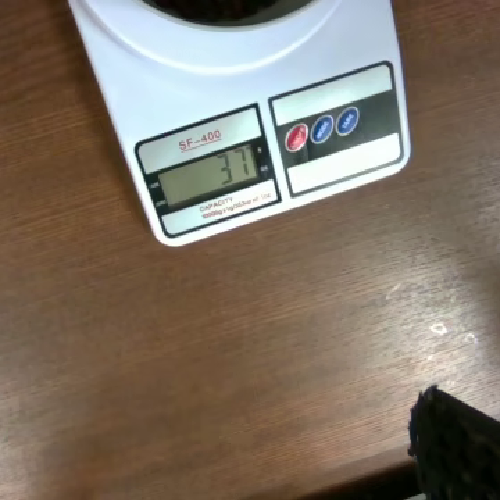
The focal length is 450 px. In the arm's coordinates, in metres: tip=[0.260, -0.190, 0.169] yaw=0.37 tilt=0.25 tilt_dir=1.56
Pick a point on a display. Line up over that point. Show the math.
Display: at (222, 171)
Going straight down, the gripper lands at: (178, 246)
Error right in the image: about 0.023 m
Error up in the image: about 0.043 m
Image right, in the arm's axes = (cos(yaw), sin(yaw)) = (cos(0.37), sin(0.37)) = (0.932, 0.362)
Image up, in the arm's axes = (-sin(yaw), cos(yaw)) = (-0.362, 0.932)
Move = error right * image right + error up * image up = 0.023 * (0.932, 0.362) + 0.043 * (-0.362, 0.932) = (0.006, 0.048) m
Target = tip + move = (0.260, -0.190) + (0.006, 0.048) = (0.266, -0.142) m
Length of the move = sqrt(0.006^2 + 0.048^2) = 0.048 m
Lined up before the move (within 0.02 m)? 0.048 >= 0.02, so no
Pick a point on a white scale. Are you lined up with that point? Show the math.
White scale: at (256, 104)
Going straight down, the gripper lands at: (178, 246)
Error right in the image: about 0.039 m
Error up in the image: about 0.077 m
Image right, in the arm's axes = (cos(yaw), sin(yaw)) = (cos(0.37), sin(0.37)) = (0.932, 0.362)
Image up, in the arm's axes = (-sin(yaw), cos(yaw)) = (-0.362, 0.932)
Move = error right * image right + error up * image up = 0.039 * (0.932, 0.362) + 0.077 * (-0.362, 0.932) = (0.008, 0.086) m
Target = tip + move = (0.260, -0.190) + (0.008, 0.086) = (0.268, -0.104) m
Length of the move = sqrt(0.008^2 + 0.086^2) = 0.086 m
Lined up (within 0.02 m)? 0.086 >= 0.02, so no
